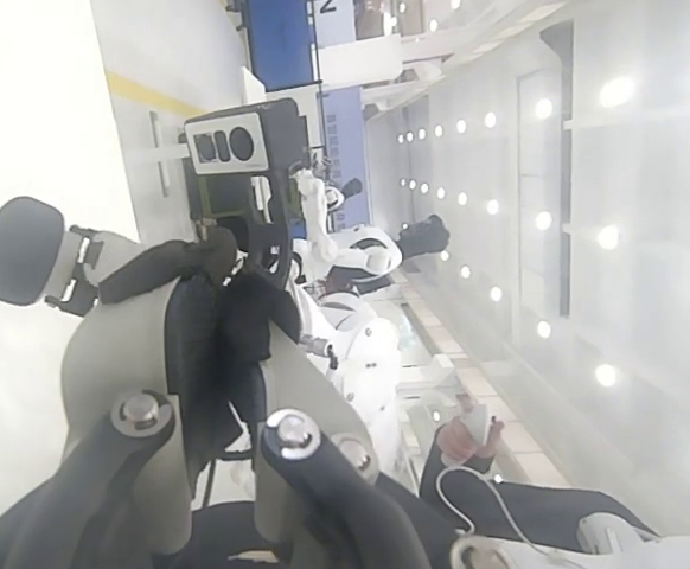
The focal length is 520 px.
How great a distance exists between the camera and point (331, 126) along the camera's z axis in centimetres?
595.6

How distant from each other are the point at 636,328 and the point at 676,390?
0.58 meters

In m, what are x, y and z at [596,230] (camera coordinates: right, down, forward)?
(2.248, -0.495, 5.645)

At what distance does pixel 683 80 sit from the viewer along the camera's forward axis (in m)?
4.82

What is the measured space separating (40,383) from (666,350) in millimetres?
5477

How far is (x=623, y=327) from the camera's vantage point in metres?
5.44

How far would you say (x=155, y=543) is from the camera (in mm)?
88

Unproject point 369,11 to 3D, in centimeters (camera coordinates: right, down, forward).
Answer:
(17.3, -294.3, 597.6)

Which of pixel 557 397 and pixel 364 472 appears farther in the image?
pixel 557 397

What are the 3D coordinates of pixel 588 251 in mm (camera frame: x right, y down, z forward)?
(2226, -302, 5760)

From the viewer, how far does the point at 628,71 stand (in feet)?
17.15

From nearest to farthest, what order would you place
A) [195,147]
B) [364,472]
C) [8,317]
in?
[364,472] < [195,147] < [8,317]

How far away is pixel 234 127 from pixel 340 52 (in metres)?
6.09

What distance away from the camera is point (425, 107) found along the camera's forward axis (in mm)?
6780

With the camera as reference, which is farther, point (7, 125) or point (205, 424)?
point (7, 125)

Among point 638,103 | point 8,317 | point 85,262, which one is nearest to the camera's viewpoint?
point 85,262

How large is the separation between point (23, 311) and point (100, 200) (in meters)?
0.22

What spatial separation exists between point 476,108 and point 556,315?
8.341 ft

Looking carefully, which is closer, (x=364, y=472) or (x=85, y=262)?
(x=364, y=472)

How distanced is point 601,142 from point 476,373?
9.027 feet

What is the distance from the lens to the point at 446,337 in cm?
699.6

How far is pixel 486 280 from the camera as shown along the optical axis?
704.6cm

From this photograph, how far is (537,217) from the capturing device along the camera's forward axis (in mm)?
6392
